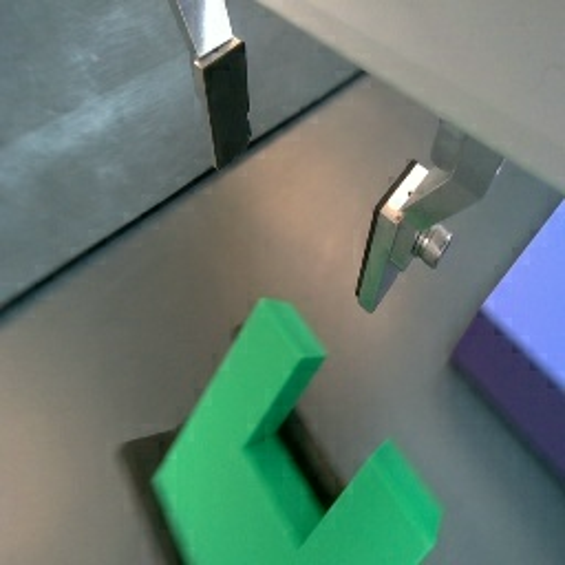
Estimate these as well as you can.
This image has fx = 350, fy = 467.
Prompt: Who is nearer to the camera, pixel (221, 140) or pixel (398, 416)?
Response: pixel (221, 140)

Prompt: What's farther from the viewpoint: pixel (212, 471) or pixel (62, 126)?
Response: pixel (62, 126)

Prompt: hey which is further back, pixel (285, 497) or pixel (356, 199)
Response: pixel (356, 199)

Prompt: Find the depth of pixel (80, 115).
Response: approx. 28.2 centimetres

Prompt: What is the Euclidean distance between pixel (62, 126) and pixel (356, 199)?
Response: approx. 25.5 centimetres

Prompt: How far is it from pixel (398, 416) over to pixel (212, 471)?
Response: approx. 13.1 centimetres

